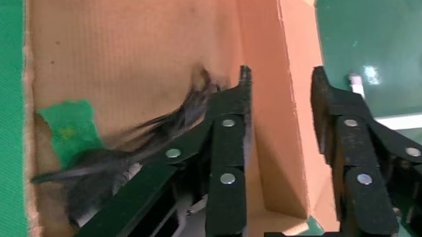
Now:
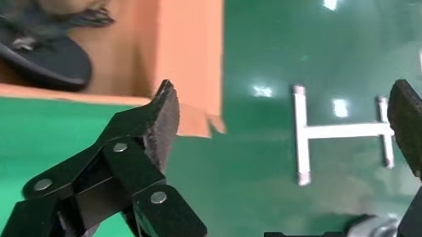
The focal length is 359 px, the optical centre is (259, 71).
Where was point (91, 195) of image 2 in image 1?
on the gripper
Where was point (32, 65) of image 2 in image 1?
hidden
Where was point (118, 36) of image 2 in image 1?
hidden
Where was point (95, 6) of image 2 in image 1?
[200, 85]
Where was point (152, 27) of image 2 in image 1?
[282, 102]
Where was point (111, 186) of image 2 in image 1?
on the gripper
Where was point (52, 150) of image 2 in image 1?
out of view
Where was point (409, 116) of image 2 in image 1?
on the gripper
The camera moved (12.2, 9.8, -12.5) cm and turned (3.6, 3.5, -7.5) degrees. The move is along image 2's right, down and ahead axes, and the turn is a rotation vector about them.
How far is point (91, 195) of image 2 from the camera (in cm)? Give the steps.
Same point in image 1: it moves with the camera, so can't triangulate
Estimated depth: about 9.4 cm
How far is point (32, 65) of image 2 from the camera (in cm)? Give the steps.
Same point in image 1: hidden, so can't triangulate
Estimated depth: about 33.7 cm
